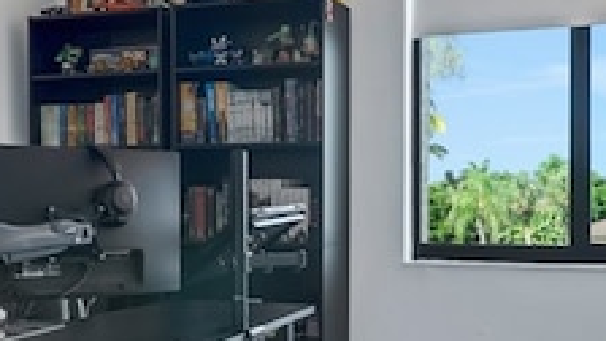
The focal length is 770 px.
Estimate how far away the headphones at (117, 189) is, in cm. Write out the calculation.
Edges: (106, 148), (113, 227)
Actual span ≈ 17.4 cm
Span in pixels = √((113 − 106)² + (227 − 148)²) = 79 px
Distance from the camera = focal length × actual span ÷ span in pixels = 770 × 17.4 ÷ 79 = 169.6 cm
